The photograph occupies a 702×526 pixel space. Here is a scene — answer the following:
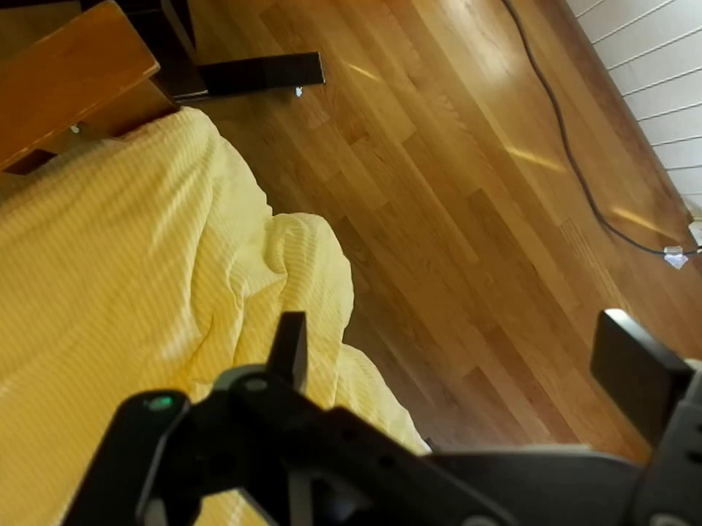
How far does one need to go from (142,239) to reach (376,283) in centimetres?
124.4

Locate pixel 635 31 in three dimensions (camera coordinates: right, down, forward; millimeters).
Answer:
(869, -711, 1642)

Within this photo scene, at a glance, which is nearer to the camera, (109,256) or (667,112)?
(109,256)

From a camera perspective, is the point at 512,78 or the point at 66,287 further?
the point at 512,78

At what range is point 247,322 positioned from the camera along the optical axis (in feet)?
1.912

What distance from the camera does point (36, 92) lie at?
1.671ft

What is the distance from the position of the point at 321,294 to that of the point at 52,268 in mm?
296

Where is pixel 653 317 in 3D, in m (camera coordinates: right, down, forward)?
(1.100, 0.199, 1.946)

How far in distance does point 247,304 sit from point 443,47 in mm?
1382

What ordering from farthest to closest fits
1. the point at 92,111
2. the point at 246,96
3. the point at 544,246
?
the point at 544,246, the point at 246,96, the point at 92,111

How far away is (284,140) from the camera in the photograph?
5.464ft

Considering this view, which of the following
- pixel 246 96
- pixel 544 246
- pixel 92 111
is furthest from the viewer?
pixel 544 246

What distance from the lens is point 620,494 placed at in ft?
0.281

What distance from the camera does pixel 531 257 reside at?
1.827m

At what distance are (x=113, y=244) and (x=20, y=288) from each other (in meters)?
0.102

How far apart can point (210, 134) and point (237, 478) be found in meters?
0.586

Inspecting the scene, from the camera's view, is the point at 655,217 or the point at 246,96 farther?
the point at 655,217

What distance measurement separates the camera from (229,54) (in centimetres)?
159.6

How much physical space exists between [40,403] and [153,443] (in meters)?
0.553

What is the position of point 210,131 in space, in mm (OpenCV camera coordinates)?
(-169, -159, 649)

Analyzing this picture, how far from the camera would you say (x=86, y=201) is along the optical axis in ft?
1.825

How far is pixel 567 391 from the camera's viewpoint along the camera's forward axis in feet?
6.313

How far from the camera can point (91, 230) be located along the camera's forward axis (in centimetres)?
55.1
